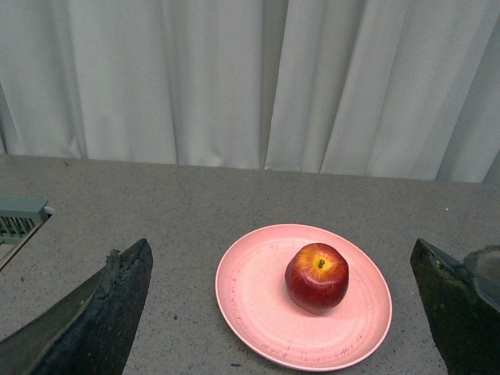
1. In the direction the gripper is pointing, how far off is the apple (centimeters)?
19.0 cm
2. What's the depth of the plate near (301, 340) in this frame (centimeters)?
36.8 cm
3. Sideways, where's the plate compared to the fingertips (centimeters)?
right 5.1 cm
4. Please say if the apple is on the left or right of the tool.
right
